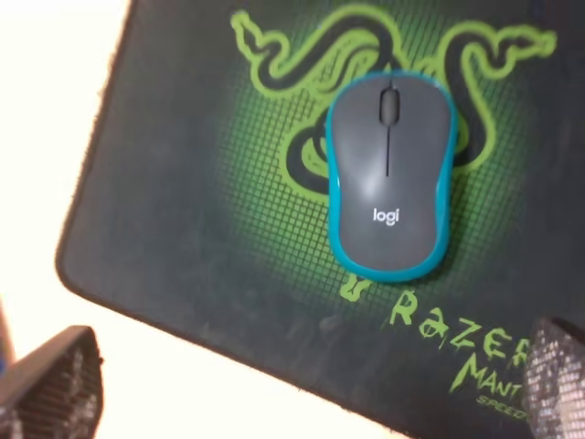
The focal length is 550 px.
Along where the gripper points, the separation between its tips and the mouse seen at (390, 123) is 5.8 in.
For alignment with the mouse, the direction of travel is right.
